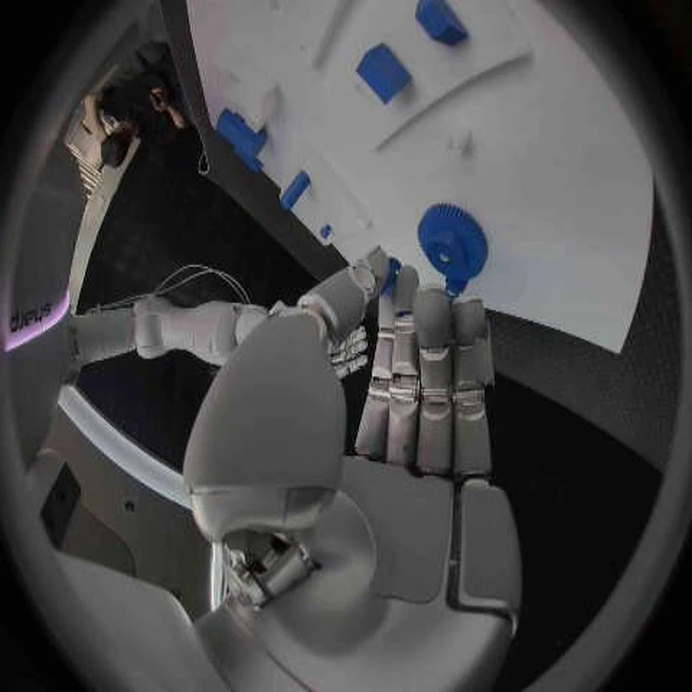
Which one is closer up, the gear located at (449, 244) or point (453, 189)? Point (453, 189).
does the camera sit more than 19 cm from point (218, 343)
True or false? True.
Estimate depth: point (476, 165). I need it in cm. Roughly 8.1 cm.
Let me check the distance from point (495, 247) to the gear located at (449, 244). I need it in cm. Roughly 3.8 cm.
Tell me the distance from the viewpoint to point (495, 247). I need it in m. Roughly 0.116 m.
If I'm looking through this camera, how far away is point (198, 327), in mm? Roughly 363 mm.
